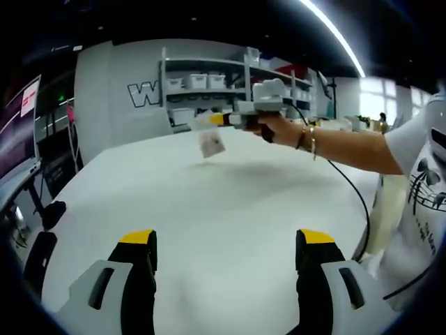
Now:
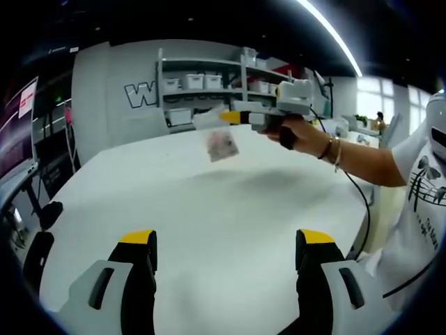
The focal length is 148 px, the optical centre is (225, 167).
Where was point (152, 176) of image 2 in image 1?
[156, 176]
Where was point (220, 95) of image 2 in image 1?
[223, 95]
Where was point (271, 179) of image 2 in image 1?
[276, 180]
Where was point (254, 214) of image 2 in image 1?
[260, 215]
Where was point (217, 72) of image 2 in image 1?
[220, 72]
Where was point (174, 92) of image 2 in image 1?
[177, 92]
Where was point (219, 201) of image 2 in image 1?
[225, 201]
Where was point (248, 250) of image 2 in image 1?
[255, 251]
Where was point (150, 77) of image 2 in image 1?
[154, 76]
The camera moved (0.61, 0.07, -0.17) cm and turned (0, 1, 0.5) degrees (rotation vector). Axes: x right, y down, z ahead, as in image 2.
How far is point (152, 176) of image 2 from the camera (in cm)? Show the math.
In image 1: (156, 176)
Lens distortion: too large to triangulate
Estimated depth ≈ 36.2 cm
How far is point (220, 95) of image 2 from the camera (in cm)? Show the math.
In image 1: (223, 95)
Lens distortion: too large to triangulate
Estimated depth ≈ 299.4 cm
